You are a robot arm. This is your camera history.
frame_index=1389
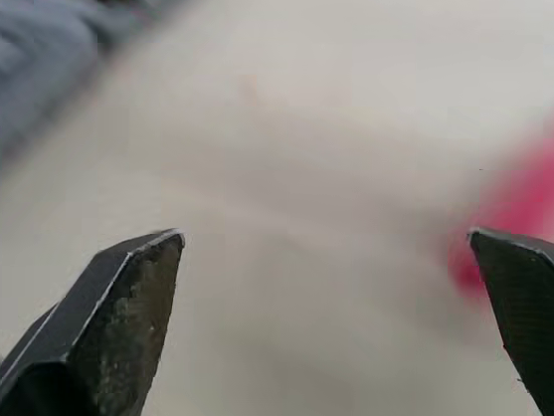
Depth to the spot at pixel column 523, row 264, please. 2.9 in
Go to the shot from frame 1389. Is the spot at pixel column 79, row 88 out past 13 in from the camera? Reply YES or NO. NO
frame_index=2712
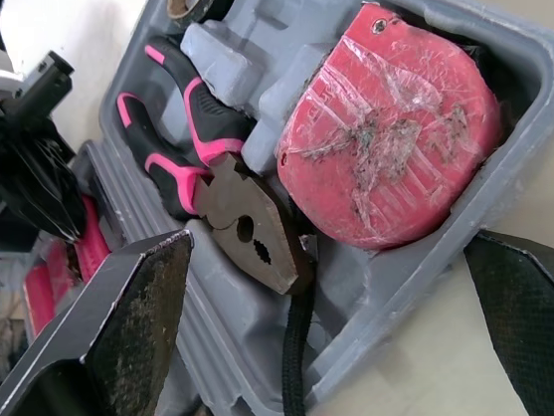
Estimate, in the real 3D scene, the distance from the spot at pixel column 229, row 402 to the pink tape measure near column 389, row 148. 3.4 in
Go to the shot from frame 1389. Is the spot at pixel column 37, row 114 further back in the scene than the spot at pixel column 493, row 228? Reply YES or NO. YES
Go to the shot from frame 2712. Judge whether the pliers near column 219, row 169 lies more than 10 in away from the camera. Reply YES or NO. NO
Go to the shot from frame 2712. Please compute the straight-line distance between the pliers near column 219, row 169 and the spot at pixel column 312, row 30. 2.3 in
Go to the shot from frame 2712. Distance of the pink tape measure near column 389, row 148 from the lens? 3.5 in
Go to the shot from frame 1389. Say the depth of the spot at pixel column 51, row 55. 8.7 in
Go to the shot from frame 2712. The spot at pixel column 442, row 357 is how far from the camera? 3.7 in
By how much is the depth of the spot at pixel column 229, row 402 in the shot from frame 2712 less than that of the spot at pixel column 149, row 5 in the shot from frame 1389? 5.0 in
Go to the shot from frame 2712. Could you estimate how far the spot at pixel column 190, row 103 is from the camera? 6.3 in
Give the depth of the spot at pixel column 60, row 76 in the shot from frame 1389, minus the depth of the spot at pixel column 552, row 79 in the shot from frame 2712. 5.5 in
